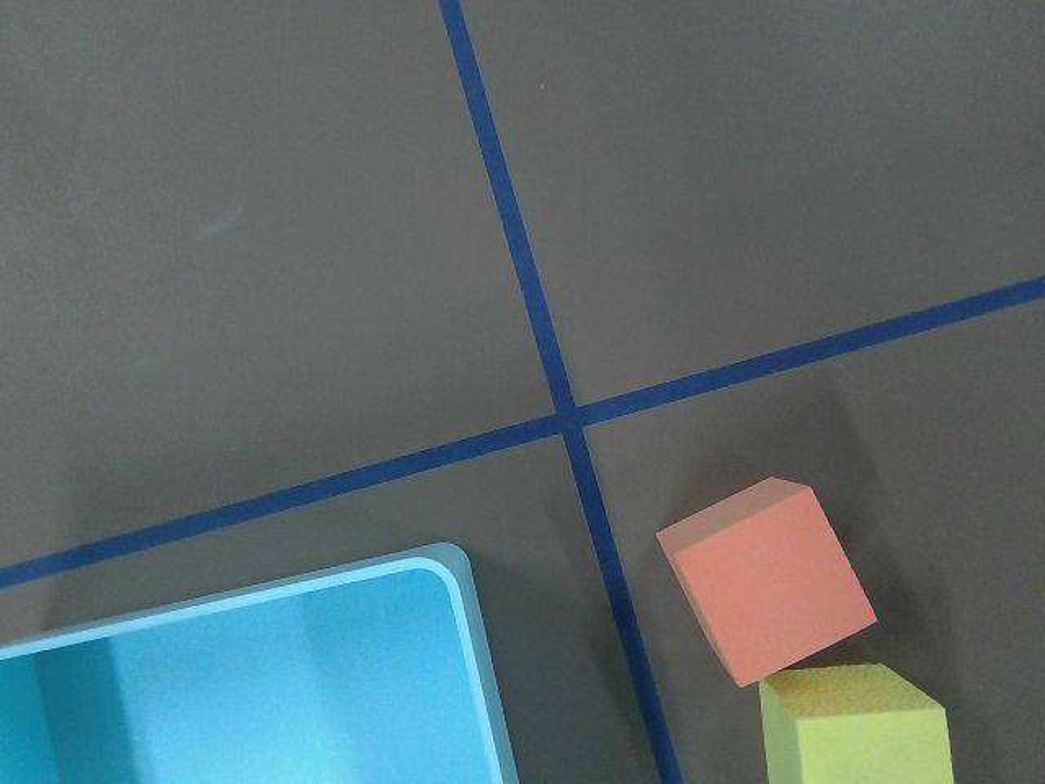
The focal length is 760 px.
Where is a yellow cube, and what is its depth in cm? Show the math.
Location: (853, 726)
Endpoints: (763, 723), (946, 723)
Size in pixels = 946 - 763 = 183 px
True size: about 7.9 cm
Distance from the camera = focal length * true size / size in pixels = 760 * 7.9 / 183 = 32.8 cm
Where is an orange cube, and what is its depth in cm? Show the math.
Location: (763, 577)
Endpoints: (694, 613), (838, 541)
Size in pixels = sqrt((838 - 694)^2 + (613 - 541)^2) = 161 px
True size: about 6.6 cm
Distance from the camera = focal length * true size / size in pixels = 760 * 6.6 / 161 = 31.2 cm
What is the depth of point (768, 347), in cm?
37.1
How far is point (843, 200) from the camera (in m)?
0.37
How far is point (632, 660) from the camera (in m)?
0.37
